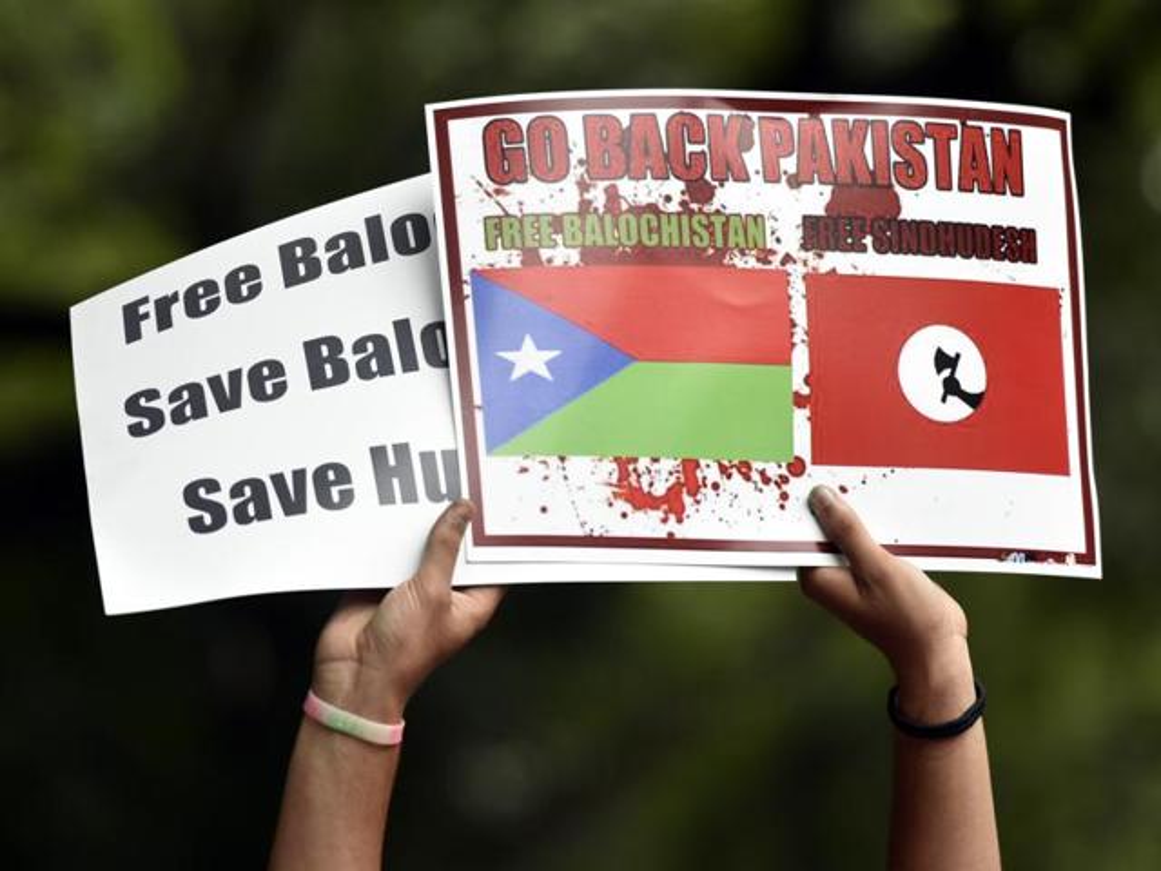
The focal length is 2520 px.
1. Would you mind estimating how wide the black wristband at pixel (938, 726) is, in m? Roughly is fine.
0.06 metres, roughly.
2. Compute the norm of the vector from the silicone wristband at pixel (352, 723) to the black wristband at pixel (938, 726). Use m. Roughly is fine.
0.36 metres or so.
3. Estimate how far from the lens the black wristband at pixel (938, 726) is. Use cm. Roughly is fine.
153 centimetres, roughly.
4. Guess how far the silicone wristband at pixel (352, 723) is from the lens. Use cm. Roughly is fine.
150 centimetres or so.
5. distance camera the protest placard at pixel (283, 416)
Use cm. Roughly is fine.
Looks like 157 centimetres.
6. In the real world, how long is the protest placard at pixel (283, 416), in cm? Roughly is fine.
45 centimetres or so.
